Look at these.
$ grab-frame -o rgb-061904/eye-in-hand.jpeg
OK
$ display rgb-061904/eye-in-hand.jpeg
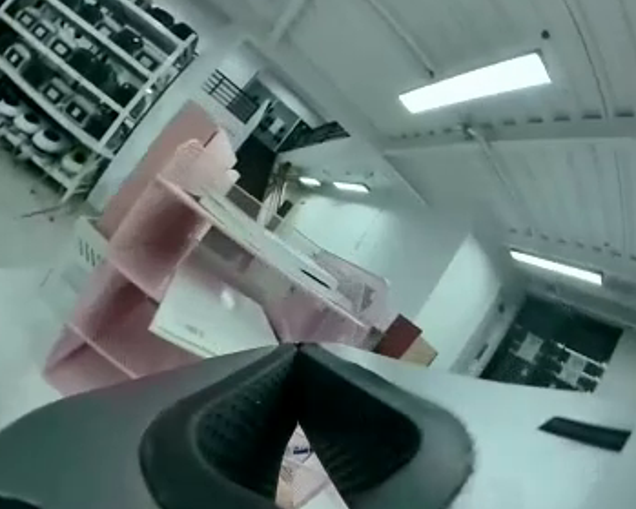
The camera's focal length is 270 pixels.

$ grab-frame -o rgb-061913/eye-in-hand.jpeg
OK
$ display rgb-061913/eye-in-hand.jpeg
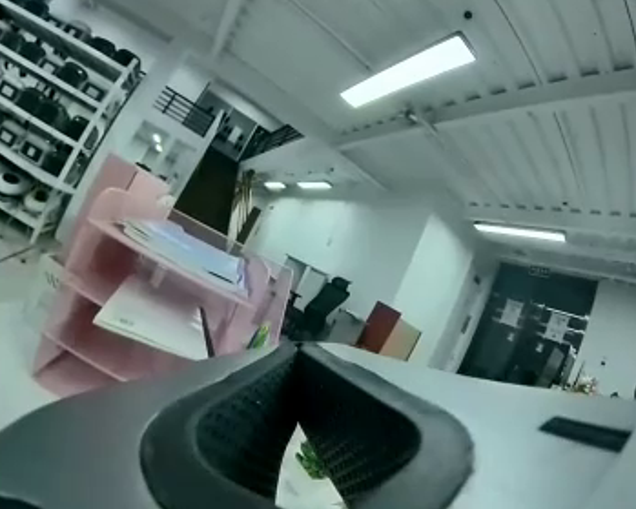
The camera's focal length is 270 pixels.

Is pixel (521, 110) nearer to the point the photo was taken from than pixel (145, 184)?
no
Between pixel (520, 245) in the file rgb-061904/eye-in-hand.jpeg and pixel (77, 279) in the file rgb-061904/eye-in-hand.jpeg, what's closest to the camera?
pixel (77, 279) in the file rgb-061904/eye-in-hand.jpeg
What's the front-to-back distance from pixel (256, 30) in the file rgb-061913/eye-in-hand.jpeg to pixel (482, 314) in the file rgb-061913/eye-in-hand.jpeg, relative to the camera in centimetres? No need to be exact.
277 cm
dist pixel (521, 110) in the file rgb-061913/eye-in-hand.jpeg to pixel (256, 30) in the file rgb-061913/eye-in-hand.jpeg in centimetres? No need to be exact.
253 cm
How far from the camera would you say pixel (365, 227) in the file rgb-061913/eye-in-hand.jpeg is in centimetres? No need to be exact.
439 cm
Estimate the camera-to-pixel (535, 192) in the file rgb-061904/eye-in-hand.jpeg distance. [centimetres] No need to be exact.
252 cm
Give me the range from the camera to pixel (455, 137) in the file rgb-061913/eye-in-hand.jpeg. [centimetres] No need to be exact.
256 cm
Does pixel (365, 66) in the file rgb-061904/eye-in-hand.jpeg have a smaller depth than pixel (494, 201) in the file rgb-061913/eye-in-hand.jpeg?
yes
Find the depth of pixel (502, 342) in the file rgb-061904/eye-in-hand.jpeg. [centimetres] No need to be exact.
454 cm
